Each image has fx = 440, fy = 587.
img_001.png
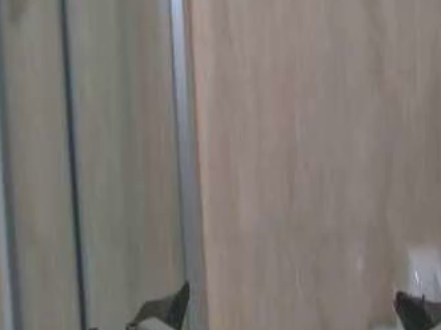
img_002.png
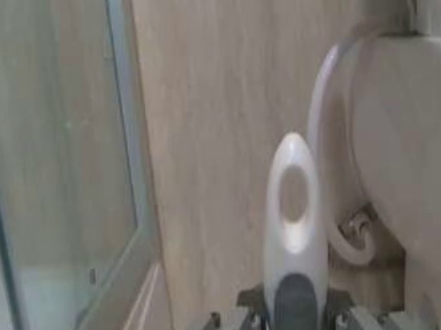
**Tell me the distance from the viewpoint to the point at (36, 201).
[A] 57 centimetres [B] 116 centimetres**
A

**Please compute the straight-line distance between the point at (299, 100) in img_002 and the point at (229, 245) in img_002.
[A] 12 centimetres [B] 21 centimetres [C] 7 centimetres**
B

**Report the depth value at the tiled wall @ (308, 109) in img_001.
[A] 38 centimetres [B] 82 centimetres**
B

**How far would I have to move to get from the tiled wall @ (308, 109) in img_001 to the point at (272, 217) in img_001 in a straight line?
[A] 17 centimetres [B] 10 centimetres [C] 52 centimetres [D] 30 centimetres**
A

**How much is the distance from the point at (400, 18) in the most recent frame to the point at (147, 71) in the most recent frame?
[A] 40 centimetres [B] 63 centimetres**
A

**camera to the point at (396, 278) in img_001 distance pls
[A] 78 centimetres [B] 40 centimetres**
A

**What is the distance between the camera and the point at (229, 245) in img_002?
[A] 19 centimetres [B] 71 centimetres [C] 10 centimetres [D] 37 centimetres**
B

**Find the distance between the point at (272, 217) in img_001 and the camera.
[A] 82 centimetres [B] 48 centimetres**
A

